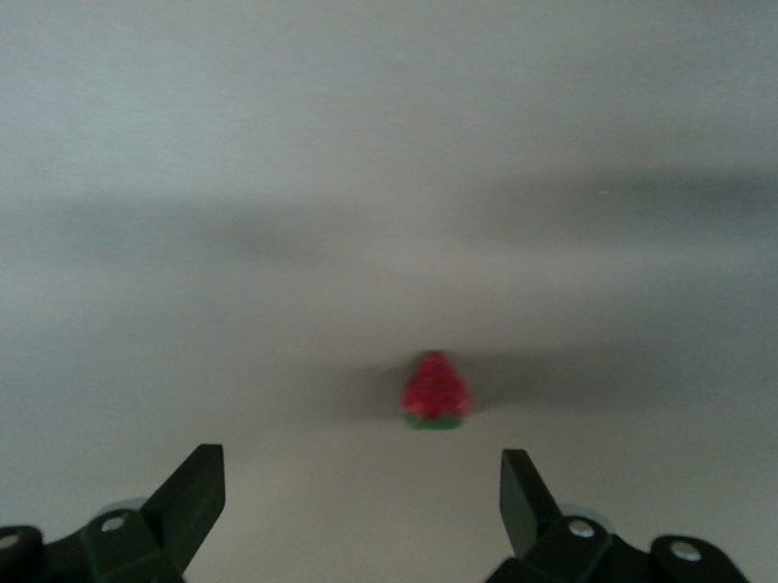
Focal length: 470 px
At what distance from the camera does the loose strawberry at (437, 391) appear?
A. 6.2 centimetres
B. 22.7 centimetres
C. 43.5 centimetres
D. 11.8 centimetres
B
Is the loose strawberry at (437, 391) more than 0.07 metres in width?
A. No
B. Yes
A
